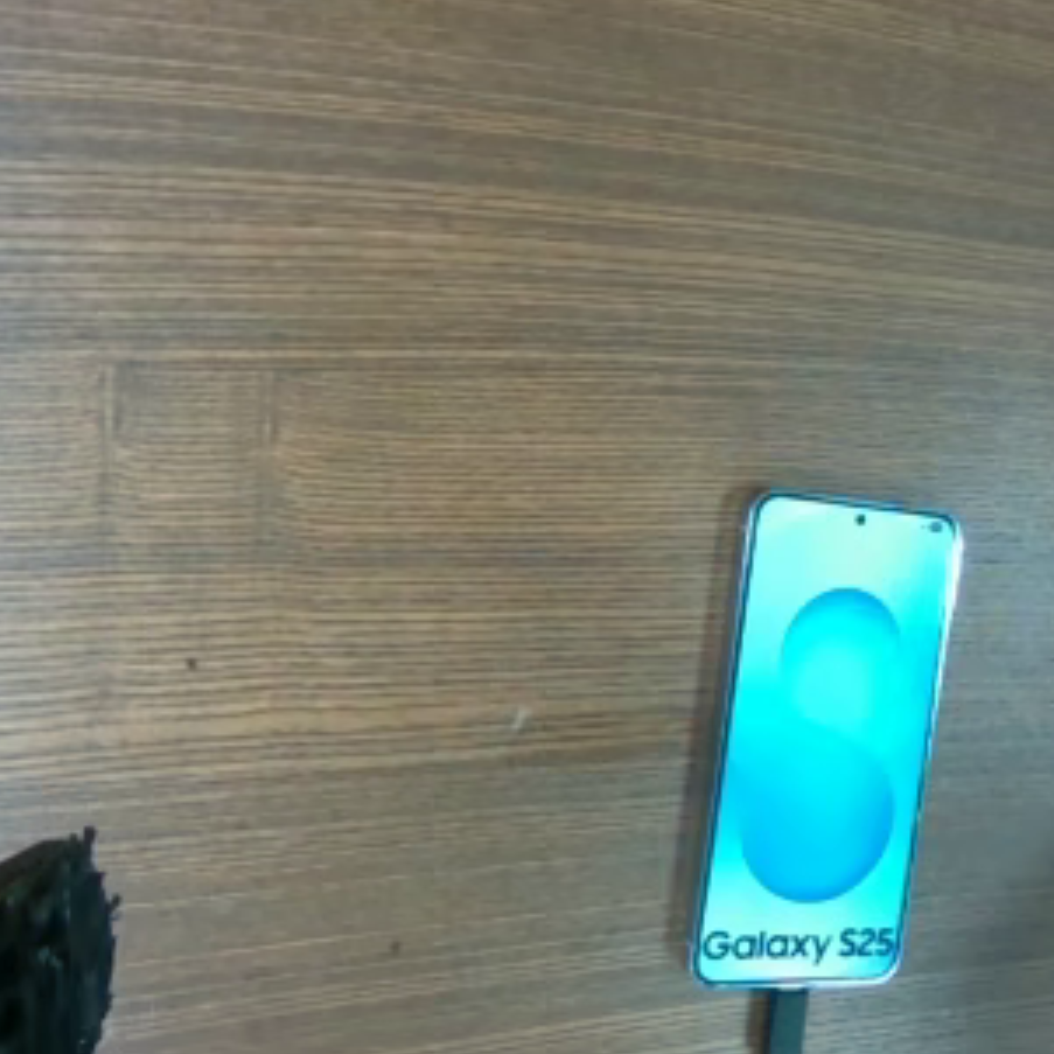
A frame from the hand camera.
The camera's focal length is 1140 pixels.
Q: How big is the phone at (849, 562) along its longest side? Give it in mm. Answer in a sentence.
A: That's around 145mm.
